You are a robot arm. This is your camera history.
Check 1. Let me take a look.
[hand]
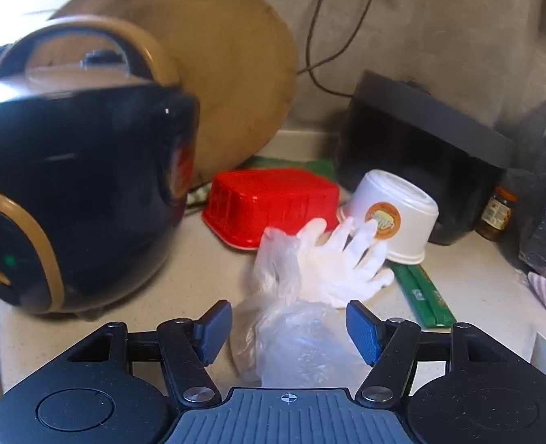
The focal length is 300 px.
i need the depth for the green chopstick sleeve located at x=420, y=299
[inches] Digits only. 12.5
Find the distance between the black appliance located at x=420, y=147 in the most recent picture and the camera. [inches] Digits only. 16.9
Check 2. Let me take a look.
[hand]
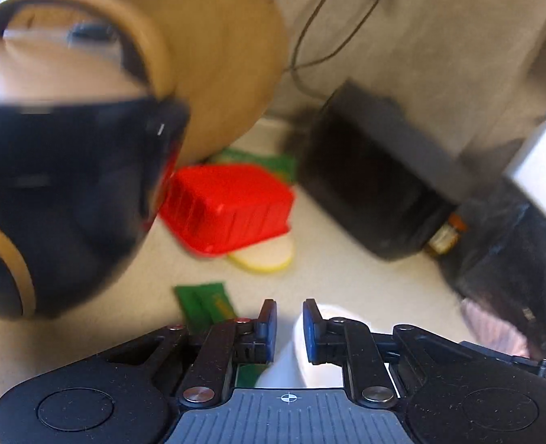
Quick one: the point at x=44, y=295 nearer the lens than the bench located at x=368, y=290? Yes.
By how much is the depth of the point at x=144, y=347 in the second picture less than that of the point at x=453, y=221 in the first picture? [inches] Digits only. 14.2
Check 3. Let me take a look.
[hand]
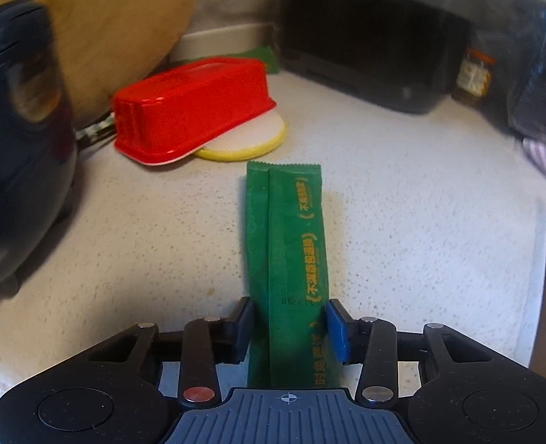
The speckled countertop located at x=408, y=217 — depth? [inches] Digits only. 9.6
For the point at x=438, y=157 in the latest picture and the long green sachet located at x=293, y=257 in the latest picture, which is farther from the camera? point at x=438, y=157 in the latest picture
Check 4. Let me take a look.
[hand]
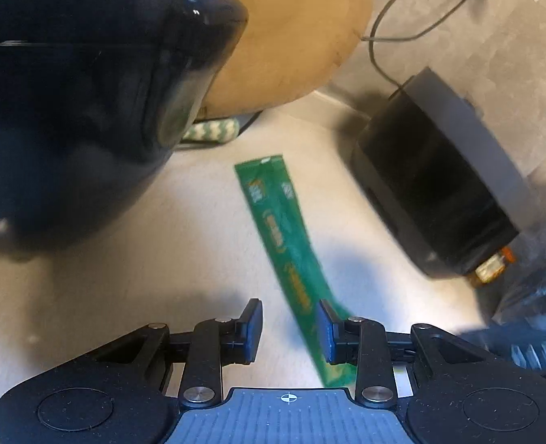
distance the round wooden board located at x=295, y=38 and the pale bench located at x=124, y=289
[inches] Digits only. 11.7
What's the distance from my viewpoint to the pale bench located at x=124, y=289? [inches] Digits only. 7.2
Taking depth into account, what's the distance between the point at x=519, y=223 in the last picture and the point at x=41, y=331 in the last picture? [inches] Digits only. 21.9
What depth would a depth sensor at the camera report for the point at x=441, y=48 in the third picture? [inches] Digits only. 12.3
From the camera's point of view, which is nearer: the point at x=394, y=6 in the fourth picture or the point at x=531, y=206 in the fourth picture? point at x=531, y=206 in the fourth picture
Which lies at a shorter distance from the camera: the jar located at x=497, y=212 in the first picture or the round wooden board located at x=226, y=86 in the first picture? round wooden board
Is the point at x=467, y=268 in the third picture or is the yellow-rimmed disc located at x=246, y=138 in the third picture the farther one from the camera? yellow-rimmed disc located at x=246, y=138 in the third picture
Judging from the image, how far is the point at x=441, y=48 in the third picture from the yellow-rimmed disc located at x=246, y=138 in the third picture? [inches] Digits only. 11.7
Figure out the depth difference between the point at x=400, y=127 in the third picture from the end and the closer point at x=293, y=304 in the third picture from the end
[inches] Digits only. 3.5
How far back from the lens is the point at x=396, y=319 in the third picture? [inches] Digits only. 7.0
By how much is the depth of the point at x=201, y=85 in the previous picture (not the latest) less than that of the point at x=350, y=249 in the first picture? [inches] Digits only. 4.5
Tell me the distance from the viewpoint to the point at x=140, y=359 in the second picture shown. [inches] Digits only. 3.1
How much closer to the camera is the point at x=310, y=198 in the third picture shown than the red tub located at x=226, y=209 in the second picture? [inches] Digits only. 5.9
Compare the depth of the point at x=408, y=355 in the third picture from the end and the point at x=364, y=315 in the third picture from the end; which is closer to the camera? point at x=408, y=355 in the third picture from the end
